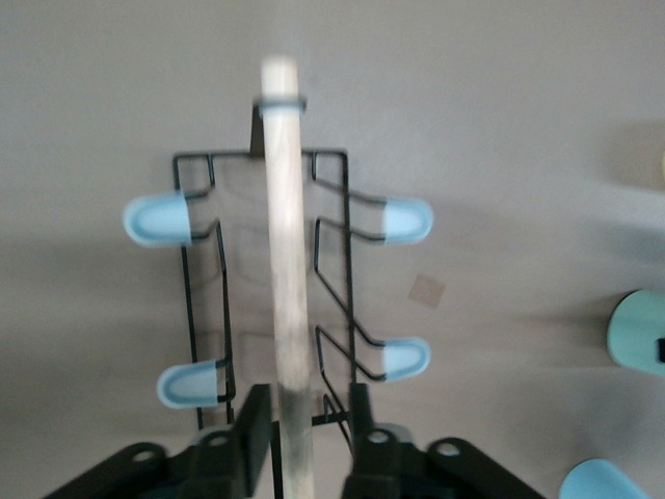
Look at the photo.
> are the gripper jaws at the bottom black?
Yes, the gripper jaws are black.
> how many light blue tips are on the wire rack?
There are four light blue tips on the rack.
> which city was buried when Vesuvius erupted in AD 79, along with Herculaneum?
Pompeii was buried in that eruption.
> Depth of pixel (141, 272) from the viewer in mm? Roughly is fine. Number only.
307
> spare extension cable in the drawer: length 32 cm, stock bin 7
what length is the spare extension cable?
32 cm
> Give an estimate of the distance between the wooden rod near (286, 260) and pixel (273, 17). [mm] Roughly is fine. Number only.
239
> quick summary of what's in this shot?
A black gripper at the bottom with a pale wooden rod running up from between its jaws, a dark wire rack with light blue tips behind it, and a couple of teal and blue objects at the right on a grey surface.
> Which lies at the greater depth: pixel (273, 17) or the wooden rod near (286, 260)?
pixel (273, 17)
